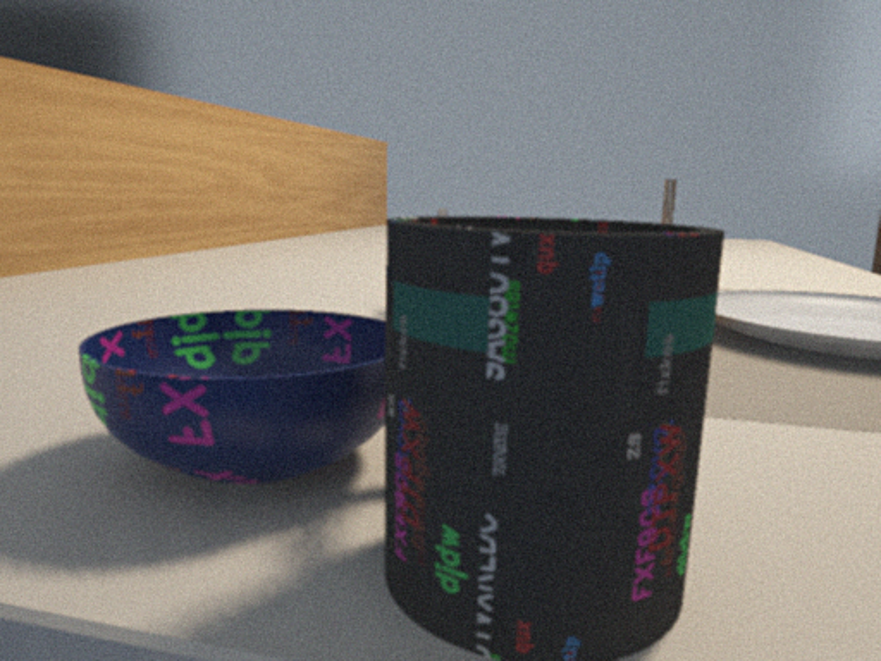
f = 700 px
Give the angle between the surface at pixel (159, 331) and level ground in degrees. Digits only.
87
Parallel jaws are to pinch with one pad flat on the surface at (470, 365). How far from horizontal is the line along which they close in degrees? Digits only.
0
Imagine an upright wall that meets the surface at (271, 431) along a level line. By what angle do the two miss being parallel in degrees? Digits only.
16
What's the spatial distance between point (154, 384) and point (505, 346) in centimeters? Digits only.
10
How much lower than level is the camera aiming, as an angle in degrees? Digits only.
12
